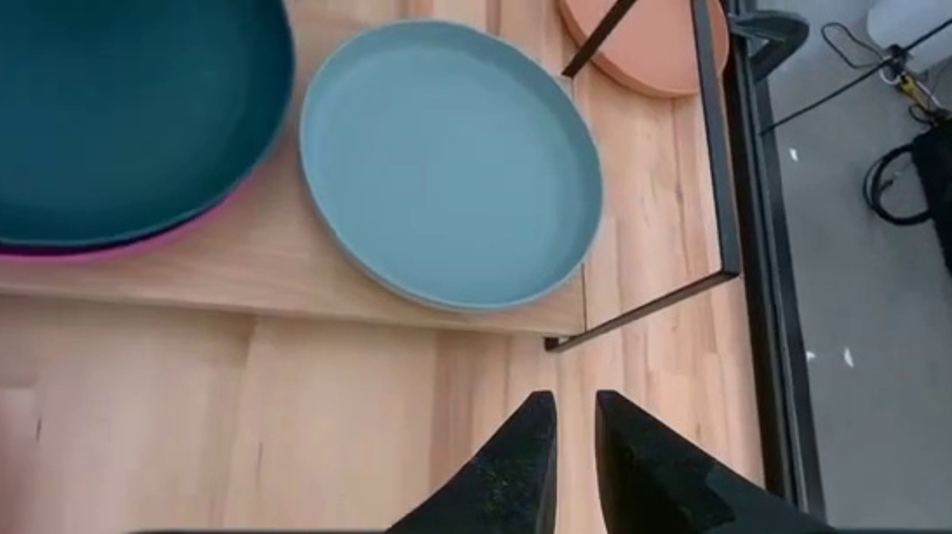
Seen from the gripper's frame, the fingertips reach the round matte light blue plate near (x=451, y=164) by moving 6 centimeters left, 2 centimeters up and 26 centimeters forward.
The dark teal plate near (x=134, y=86) is located 29 centimeters from the end effector's fingertips.
